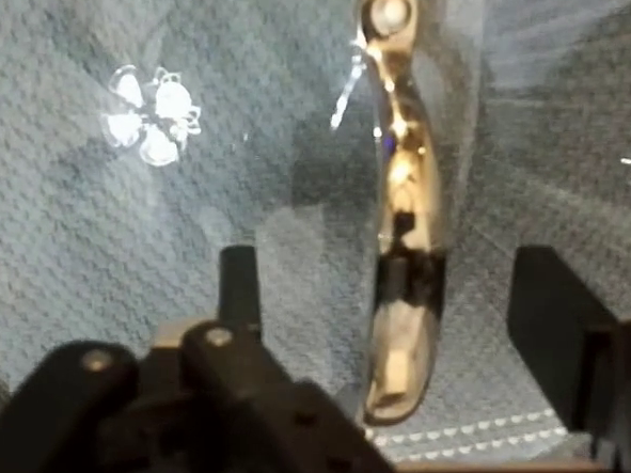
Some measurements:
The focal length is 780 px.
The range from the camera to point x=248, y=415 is 9.8 cm.
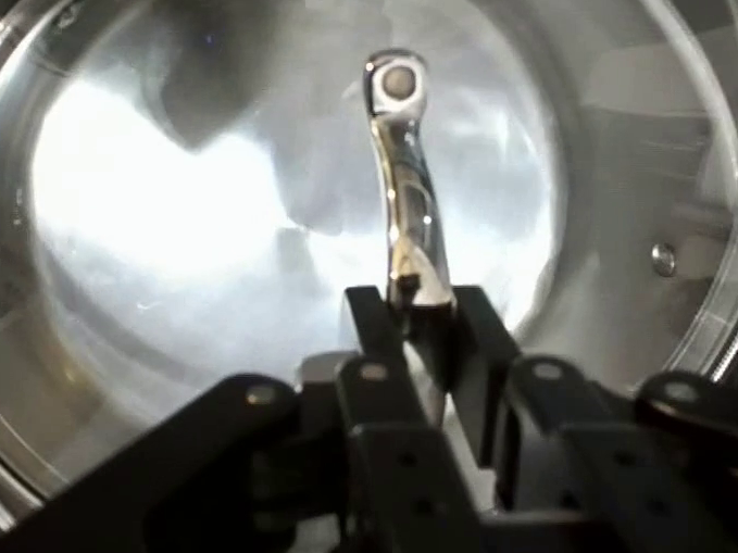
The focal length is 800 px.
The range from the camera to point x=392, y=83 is 18.4 cm.
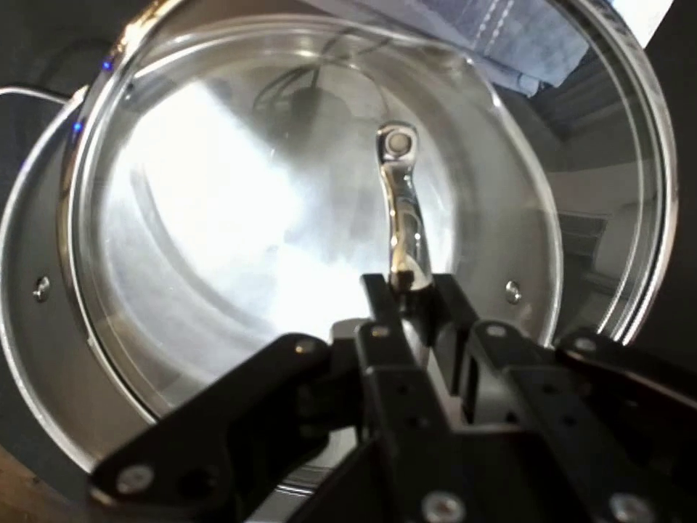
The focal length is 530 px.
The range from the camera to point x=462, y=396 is 13.7 cm.
